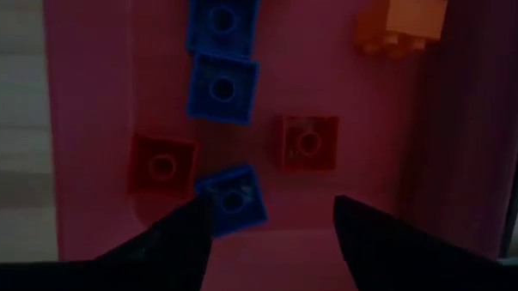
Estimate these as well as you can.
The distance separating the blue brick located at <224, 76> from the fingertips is 6.8 centimeters.
